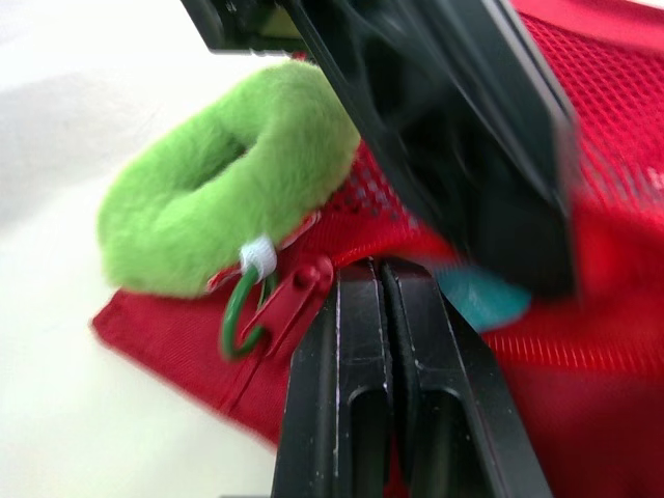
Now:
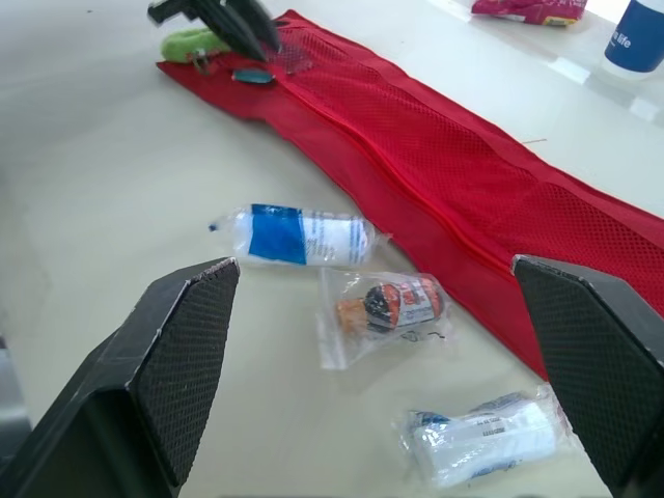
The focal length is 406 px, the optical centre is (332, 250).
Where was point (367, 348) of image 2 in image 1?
out of view
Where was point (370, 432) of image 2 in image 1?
out of view
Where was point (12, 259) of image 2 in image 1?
out of view
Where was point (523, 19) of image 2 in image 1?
out of view
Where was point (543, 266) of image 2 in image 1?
on the gripper
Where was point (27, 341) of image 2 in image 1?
out of view
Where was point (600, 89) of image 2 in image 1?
out of view
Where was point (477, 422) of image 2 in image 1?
out of view
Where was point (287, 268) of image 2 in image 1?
out of view
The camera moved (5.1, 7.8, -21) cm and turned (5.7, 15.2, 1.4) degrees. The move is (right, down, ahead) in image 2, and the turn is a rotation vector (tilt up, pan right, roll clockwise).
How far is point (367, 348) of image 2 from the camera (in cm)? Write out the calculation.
In image 1: out of view, so can't triangulate
Depth by eye ≈ 23.1 cm
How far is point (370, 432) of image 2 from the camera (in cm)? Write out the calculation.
In image 1: out of view, so can't triangulate
Depth by eye ≈ 20.3 cm
